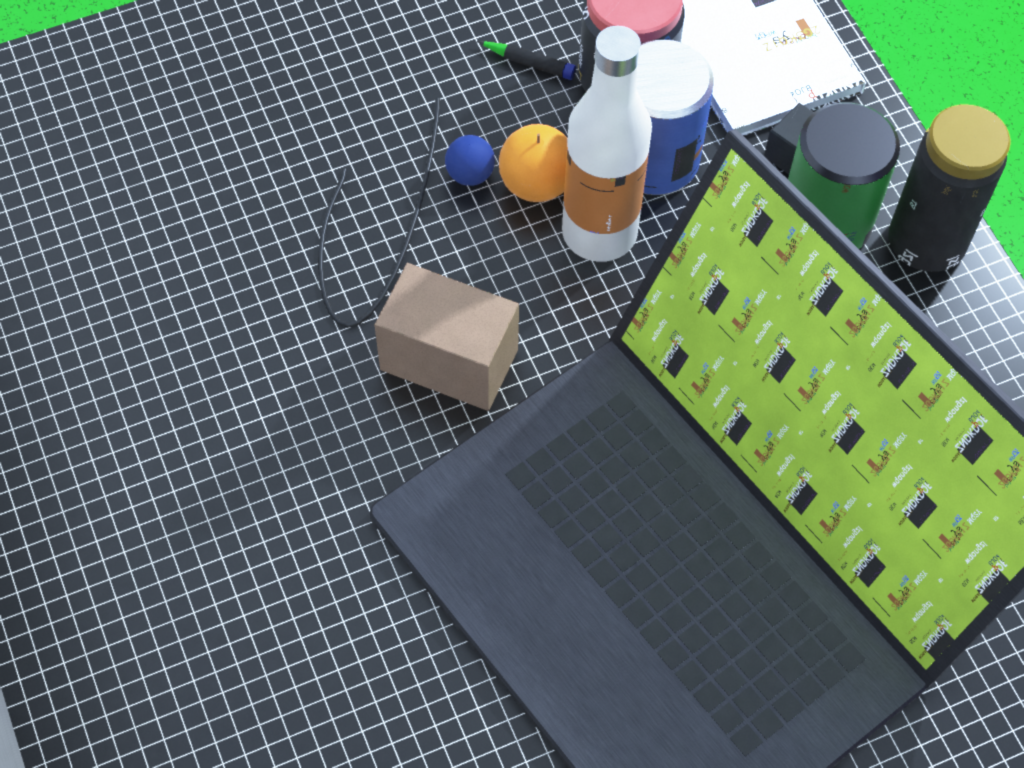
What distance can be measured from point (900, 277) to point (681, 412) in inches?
8.62

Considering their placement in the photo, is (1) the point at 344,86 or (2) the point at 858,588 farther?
(1) the point at 344,86

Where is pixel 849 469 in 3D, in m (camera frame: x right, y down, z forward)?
(0.230, 0.058, 1.174)

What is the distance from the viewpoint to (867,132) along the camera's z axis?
50.22 inches

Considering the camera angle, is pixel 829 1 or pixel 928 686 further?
pixel 829 1

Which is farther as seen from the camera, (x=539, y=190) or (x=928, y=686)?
(x=539, y=190)

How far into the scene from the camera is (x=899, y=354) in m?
1.11

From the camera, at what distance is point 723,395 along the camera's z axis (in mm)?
1237

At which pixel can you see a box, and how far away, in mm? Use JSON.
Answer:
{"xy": [447, 336], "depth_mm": 1237}

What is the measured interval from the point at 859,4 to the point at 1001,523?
1396 mm

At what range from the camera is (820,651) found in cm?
119.1

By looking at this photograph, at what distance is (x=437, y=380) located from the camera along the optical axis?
50.37 inches

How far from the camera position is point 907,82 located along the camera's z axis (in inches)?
89.95

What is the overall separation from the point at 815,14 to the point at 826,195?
0.24 meters

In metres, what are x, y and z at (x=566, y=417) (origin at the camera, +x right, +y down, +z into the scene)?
(0.040, 0.025, 1.274)

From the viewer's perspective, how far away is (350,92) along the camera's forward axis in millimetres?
1425

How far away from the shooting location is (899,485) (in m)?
1.15

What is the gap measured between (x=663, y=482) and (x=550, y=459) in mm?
84
